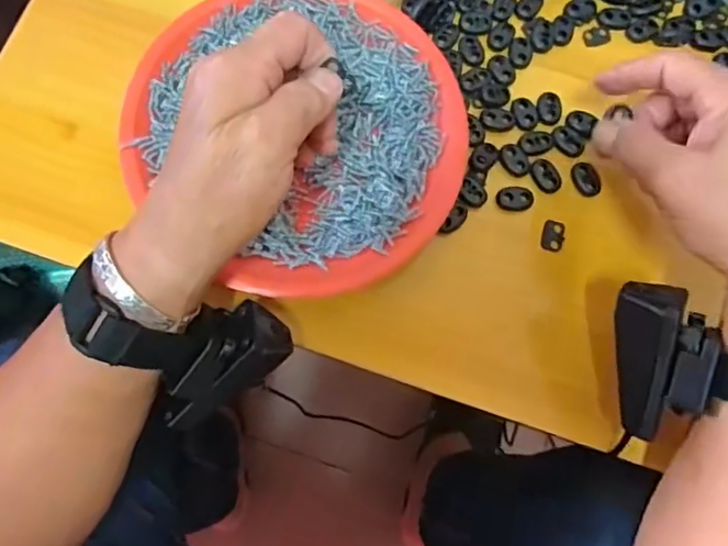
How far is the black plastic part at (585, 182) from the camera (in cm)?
36.7
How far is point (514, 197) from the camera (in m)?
0.361
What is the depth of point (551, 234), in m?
0.360
